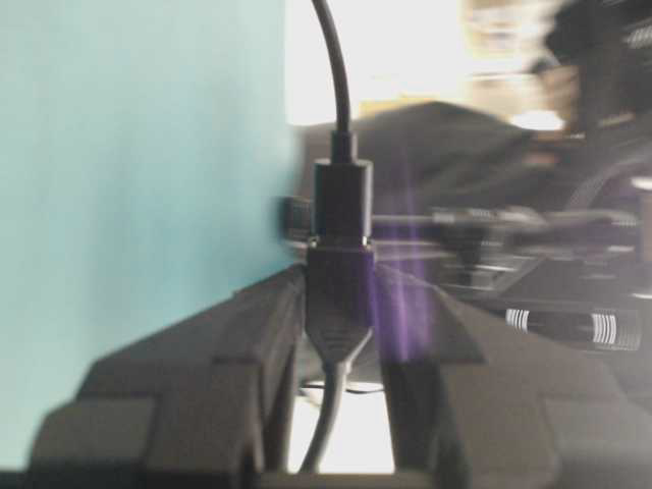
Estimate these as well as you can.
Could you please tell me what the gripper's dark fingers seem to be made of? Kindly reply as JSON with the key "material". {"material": "plastic or rubber"}
I'd like the distance from the camera to pixel <24, 428>. Answer in centimetres. Number only. 25.8
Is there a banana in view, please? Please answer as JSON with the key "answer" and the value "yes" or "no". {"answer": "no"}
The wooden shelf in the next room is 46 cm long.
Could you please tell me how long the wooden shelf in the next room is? The wooden shelf in the next room is 46 cm long.
Along the viewing direction, how far away is the USB at <343, 200>, in centimetres? Number only. 15.8
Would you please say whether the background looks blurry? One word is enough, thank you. Yes
How far do you reckon pixel <24, 428> is from the USB at <343, 200>, in centimetres? Number only. 18.0
